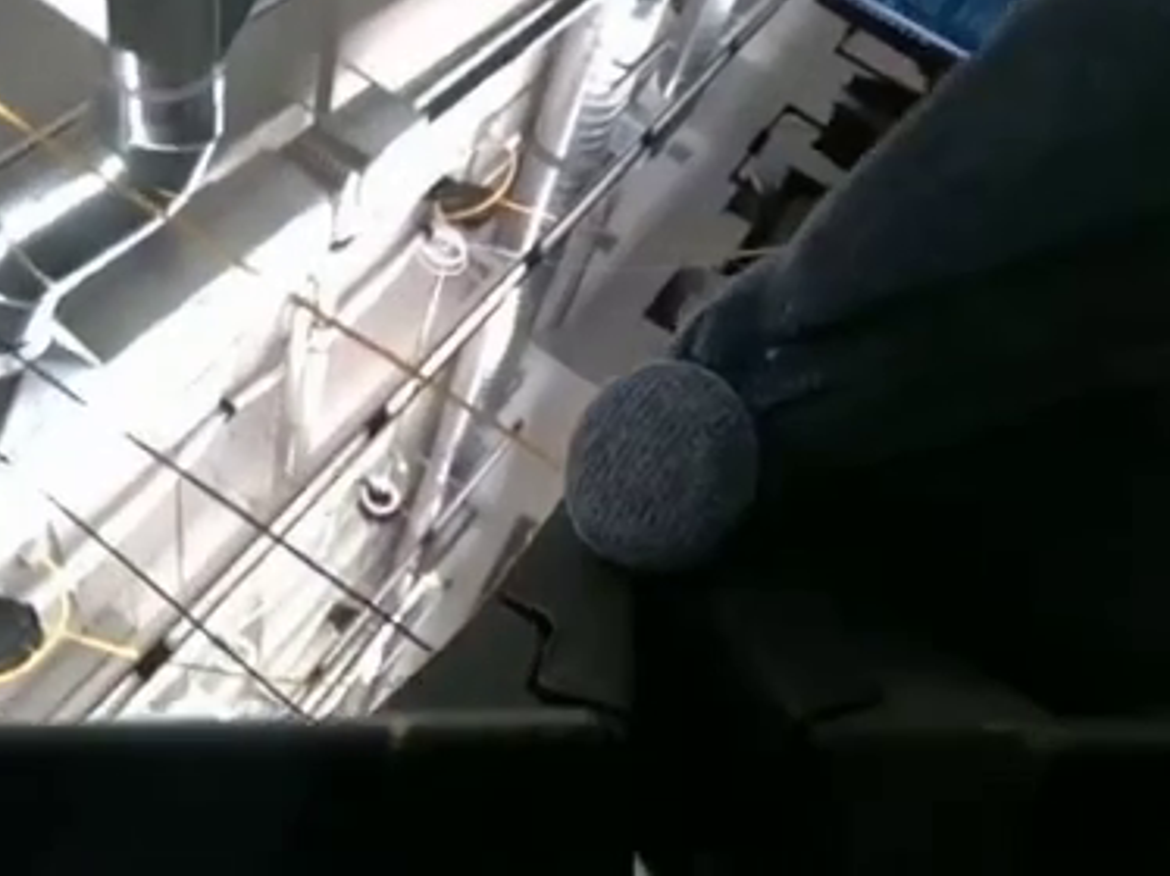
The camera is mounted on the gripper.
Prompt: What is the distance between the camera and the grey round button? Give it in cm. No need to be exact. Return JSON.
Response: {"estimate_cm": 9}

Prompt: With the gripper opened to 3.9 cm, will the grey round button fit between the fingers? Return JSON.
Response: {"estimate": true}

